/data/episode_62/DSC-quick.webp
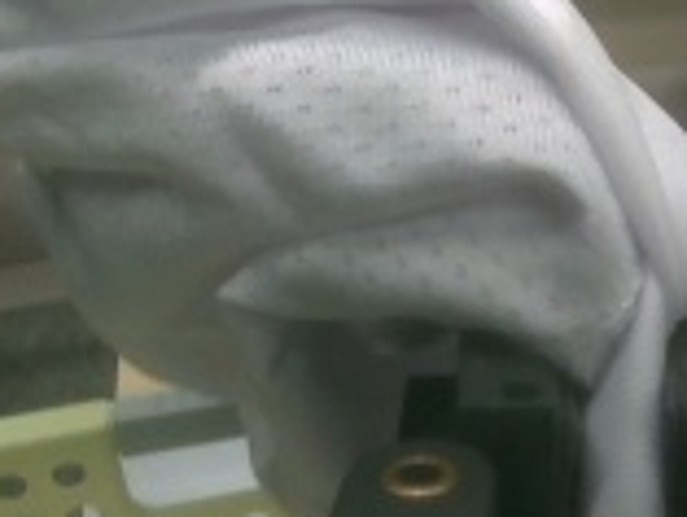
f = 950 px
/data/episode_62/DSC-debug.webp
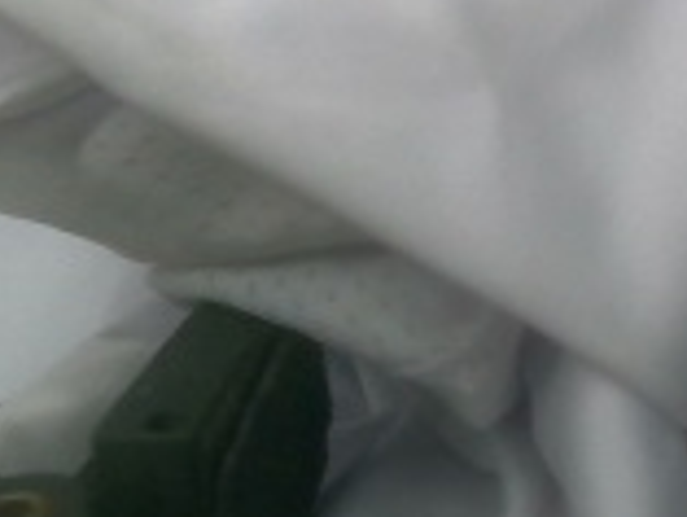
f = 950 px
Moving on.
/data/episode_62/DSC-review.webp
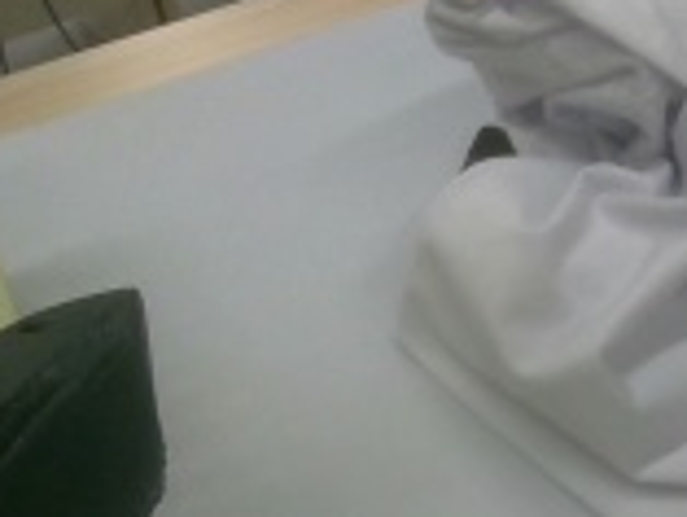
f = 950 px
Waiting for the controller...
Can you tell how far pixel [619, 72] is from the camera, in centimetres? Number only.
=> 26.9
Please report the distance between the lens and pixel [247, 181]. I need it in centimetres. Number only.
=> 37.7
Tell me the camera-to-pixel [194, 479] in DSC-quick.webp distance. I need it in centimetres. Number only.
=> 29.1
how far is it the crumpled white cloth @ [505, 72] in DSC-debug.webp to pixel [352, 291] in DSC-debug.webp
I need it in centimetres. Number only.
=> 2.2
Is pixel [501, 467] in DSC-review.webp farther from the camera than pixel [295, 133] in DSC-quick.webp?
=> yes
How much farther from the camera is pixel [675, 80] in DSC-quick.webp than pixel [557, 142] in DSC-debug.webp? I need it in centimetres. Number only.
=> 191.2
